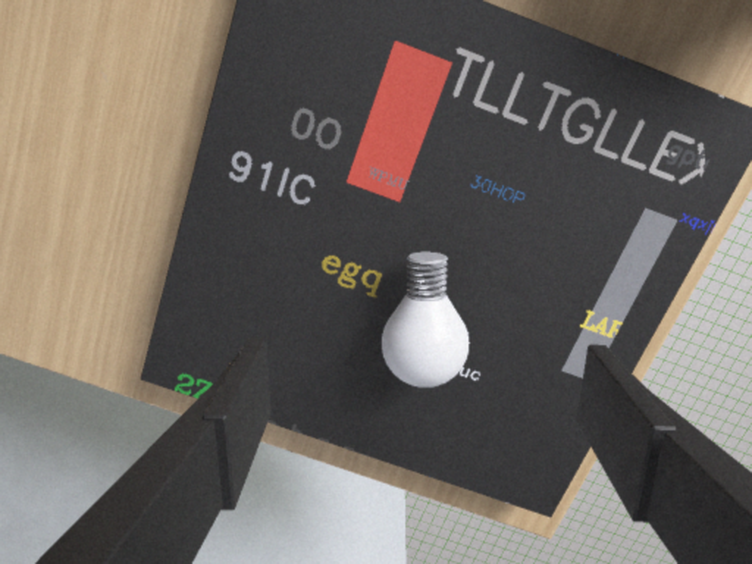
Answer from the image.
[request] What is the lateral distance, with direction, from the gripper tips to the point at column 651, row 74, in centimetres? Roughly is fine.
[reply] right: 8 centimeters
[request] So is the box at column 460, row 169 left of the fingers, or right of them?
[reply] right
[request] What's the approach-axis offset to the box from the fingertips, in centimetres? Roughly is fine.
[reply] 7 centimeters
[request] Move the end effector until it points at the point at column 184, row 82 — how far in each direction, sideways and vertical, in centimetres? Roughly is fine.
[reply] left: 9 centimeters, then up: 7 centimeters
[request] Would the gripper have to move left or right to meet the point at column 125, row 370?
[reply] left
[request] camera to the bulb distance pls
[centimetres] Roughly is fine.
[reply] 18 centimeters
